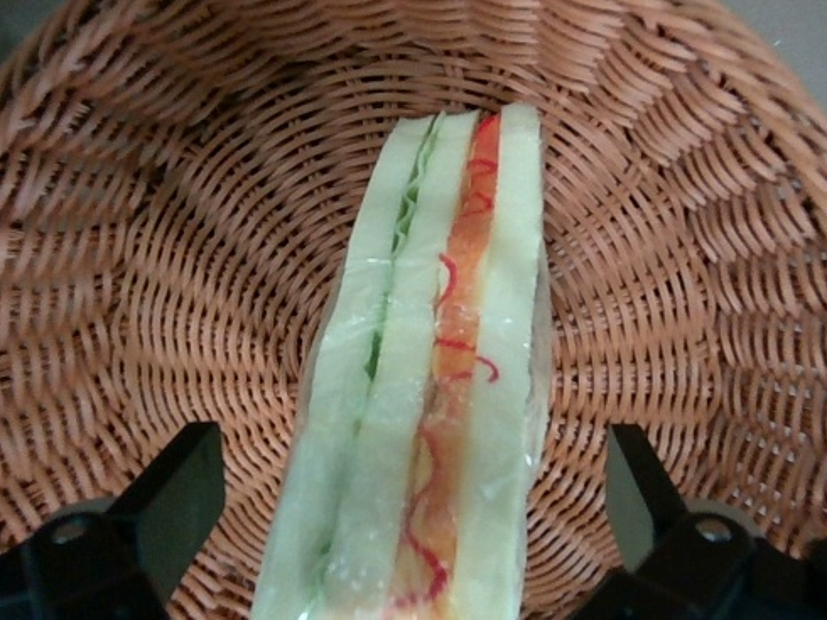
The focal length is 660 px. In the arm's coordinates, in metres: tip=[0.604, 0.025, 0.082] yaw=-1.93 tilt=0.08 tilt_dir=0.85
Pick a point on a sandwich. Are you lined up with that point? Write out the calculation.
Sandwich: pixel (431, 382)
Going straight down, the gripper lands at: (420, 433)
Gap right in the picture: about 0.005 m
Gap up in the picture: about 0.019 m
Picture right, in the arm's axes = (cos(yaw), sin(yaw)) = (cos(-1.93), sin(-1.93)) = (-0.352, -0.936)
Picture up, in the arm's axes = (-sin(yaw), cos(yaw)) = (0.936, -0.352)
Move = gap right * picture right + gap up * picture up = 0.005 * (-0.352, -0.936) + 0.019 * (0.936, -0.352) = (0.016, -0.011) m
New position = tip + move = (0.604, 0.025) + (0.016, -0.011) = (0.620, 0.014) m
Distance to move = sqrt(0.016^2 + (-0.011)^2) = 0.019 m
Lined up (within 0.02 m)? 0.019 < 0.02, so yes
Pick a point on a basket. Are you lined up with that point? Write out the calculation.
Basket: pixel (719, 232)
Going straight down, the gripper lands at: (420, 433)
Gap right in the picture: about 0.088 m
Gap up in the picture: about 0.042 m
Picture right, in the arm's axes = (cos(yaw), sin(yaw)) = (cos(-1.93), sin(-1.93)) = (-0.352, -0.936)
Picture up, in the arm's axes = (-sin(yaw), cos(yaw)) = (0.936, -0.352)
Move = gap right * picture right + gap up * picture up = 0.088 * (-0.352, -0.936) + 0.042 * (0.936, -0.352) = (0.008, -0.097) m
New position = tip + move = (0.604, 0.025) + (0.008, -0.097) = (0.612, -0.072) m
Distance to move = sqrt(0.008^2 + (-0.097)^2) = 0.097 m
Lined up (within 0.02 m)? 0.097 >= 0.02, so no
